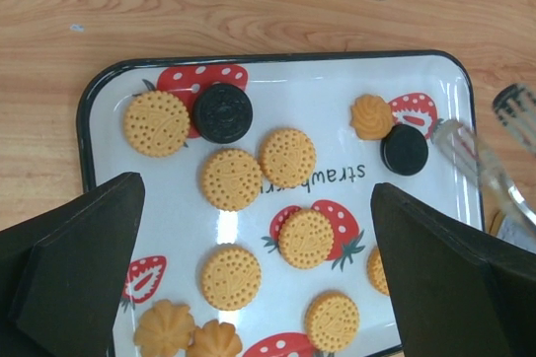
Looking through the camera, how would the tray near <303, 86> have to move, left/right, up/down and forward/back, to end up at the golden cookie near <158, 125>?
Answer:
11.0cm to the left / 3.4cm down / 5.3cm back
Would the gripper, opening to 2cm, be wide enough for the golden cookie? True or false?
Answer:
false
